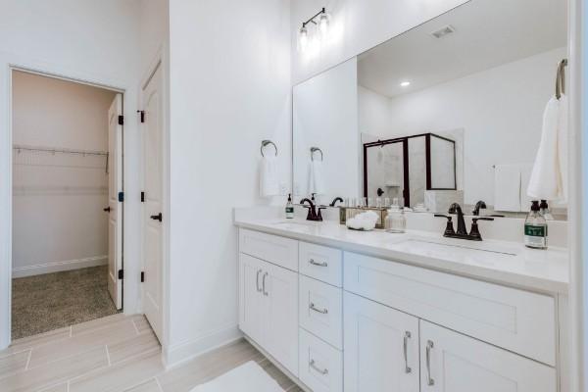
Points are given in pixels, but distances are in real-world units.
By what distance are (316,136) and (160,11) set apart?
1.43 m

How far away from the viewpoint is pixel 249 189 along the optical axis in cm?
204

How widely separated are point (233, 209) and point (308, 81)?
1.23 meters

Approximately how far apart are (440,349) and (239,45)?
2.20m

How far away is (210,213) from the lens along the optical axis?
1.82m

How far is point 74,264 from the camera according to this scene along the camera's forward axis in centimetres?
356

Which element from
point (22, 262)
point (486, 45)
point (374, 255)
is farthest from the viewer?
point (22, 262)

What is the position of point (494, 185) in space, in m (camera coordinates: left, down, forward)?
(-0.96, -0.05, 1.26)

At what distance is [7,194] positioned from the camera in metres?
1.85

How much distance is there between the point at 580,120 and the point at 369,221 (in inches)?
45.9

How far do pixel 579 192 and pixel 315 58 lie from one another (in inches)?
83.3

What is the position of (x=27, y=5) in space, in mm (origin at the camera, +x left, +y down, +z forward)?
(1996, -1430, 1974)

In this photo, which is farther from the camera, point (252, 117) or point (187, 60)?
point (252, 117)

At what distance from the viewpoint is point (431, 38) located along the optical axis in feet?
4.84

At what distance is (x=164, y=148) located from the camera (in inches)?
67.2

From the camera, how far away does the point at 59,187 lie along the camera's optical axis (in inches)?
137

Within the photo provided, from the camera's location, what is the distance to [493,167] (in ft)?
4.13

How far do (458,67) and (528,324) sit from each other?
1.25 metres

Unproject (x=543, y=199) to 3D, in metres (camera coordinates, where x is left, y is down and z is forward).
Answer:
(-0.99, 0.01, 1.05)

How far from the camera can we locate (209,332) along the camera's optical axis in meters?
1.81

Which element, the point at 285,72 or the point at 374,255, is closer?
the point at 374,255

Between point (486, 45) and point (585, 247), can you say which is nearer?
point (585, 247)

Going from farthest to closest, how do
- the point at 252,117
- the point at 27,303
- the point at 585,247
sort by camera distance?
the point at 27,303, the point at 252,117, the point at 585,247
